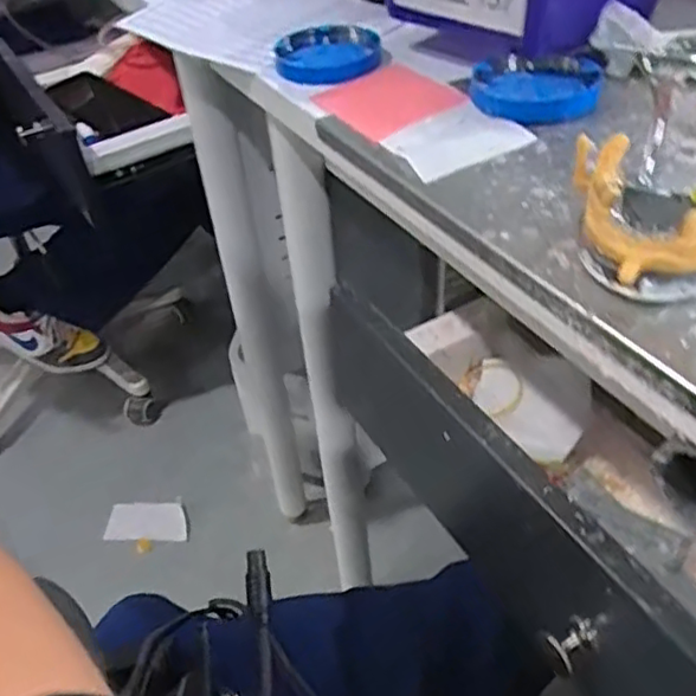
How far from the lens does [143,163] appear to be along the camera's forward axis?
31.75 inches

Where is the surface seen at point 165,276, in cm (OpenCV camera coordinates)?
(-39.2, -15.4, 156.1)

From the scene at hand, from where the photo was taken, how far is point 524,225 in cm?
36.4

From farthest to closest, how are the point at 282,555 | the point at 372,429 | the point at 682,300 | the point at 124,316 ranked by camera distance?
the point at 124,316, the point at 282,555, the point at 372,429, the point at 682,300

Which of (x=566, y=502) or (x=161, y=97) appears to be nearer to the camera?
(x=566, y=502)

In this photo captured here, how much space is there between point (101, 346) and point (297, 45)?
0.98m

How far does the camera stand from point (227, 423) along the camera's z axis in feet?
4.64

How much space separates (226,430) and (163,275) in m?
0.38

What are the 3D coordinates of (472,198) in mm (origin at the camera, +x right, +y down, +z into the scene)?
(66, -79, 386)

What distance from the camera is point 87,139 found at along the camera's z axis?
0.81 m

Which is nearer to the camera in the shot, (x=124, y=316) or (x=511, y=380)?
(x=511, y=380)

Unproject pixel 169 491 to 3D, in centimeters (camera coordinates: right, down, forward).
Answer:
(-33.6, 27.1, 137.4)

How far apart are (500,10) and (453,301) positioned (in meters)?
0.20

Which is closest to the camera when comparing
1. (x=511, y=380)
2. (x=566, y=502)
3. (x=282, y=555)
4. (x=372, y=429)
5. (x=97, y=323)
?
(x=566, y=502)

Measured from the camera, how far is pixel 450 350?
1.687 ft

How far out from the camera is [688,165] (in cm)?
38.9

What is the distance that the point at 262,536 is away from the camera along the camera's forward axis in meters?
1.26

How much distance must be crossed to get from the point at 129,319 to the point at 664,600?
1.46m

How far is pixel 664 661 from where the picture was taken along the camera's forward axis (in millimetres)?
487

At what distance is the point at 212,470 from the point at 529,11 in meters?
1.08

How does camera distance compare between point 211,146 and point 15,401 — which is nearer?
point 211,146

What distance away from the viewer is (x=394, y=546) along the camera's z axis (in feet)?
3.99

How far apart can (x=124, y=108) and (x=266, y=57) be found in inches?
15.99
